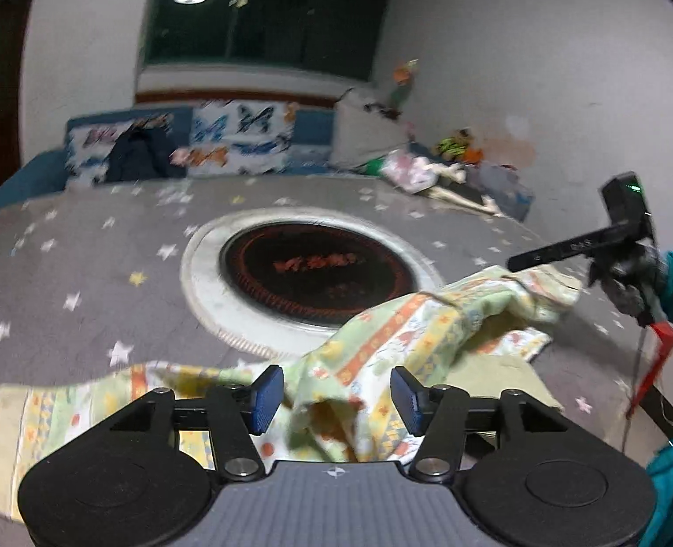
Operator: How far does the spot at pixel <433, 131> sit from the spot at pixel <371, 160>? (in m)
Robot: About 0.727 m
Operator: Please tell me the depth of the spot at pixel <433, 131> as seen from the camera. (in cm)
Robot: About 229.5 cm
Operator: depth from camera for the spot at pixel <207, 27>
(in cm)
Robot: About 190.2 cm
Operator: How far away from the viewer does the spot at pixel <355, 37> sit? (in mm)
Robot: About 2499 mm
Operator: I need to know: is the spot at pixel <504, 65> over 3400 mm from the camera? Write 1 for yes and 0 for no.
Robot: 0
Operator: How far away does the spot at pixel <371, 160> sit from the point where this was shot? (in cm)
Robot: About 198.0 cm
